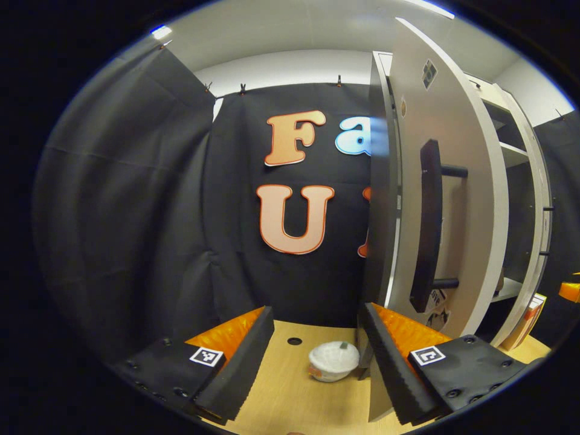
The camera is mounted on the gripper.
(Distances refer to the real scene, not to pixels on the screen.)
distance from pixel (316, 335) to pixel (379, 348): 78.9 cm.
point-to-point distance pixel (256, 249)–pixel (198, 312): 43.4 cm.
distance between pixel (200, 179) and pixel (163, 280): 50.7 cm.
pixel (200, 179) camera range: 78.7 cm.
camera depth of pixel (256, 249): 84.7 cm.
